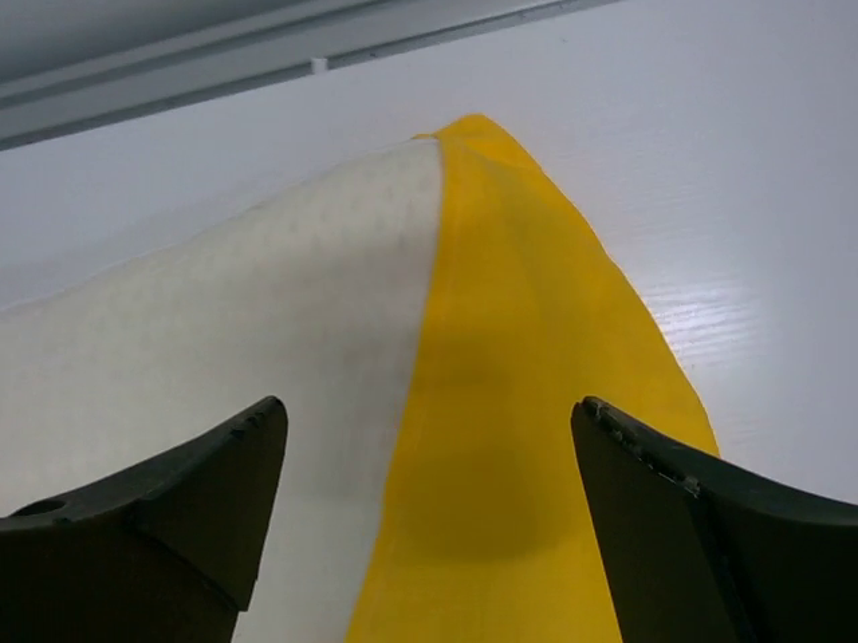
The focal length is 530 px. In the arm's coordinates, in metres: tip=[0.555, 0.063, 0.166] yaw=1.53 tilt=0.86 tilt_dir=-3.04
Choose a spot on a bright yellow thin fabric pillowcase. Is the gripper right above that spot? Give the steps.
Bright yellow thin fabric pillowcase: pixel (538, 324)
Where the gripper would land: (469, 374)
Gap right in the picture: about 0.034 m
Gap up in the picture: about 0.024 m
Picture right, in the arm's axes = (cos(yaw), sin(yaw)) = (cos(1.53), sin(1.53)) = (0.041, 0.999)
Picture up, in the arm's axes = (-sin(yaw), cos(yaw)) = (-0.999, 0.041)
Move = gap right * picture right + gap up * picture up = 0.034 * (0.041, 0.999) + 0.024 * (-0.999, 0.041) = (-0.023, 0.035) m
Goal = tip + move = (0.555, 0.063) + (-0.023, 0.035) = (0.532, 0.098) m
Distance to move = sqrt((-0.023)^2 + 0.035^2) = 0.042 m
Lined up (within 0.02 m)? 0.042 >= 0.02, so no
